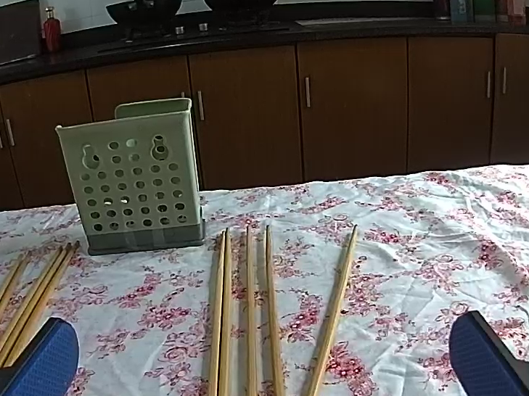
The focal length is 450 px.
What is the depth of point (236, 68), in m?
1.527
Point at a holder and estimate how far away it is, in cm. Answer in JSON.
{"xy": [138, 177], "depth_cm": 42.6}
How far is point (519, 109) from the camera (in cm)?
164.1
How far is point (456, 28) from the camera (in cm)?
151.6
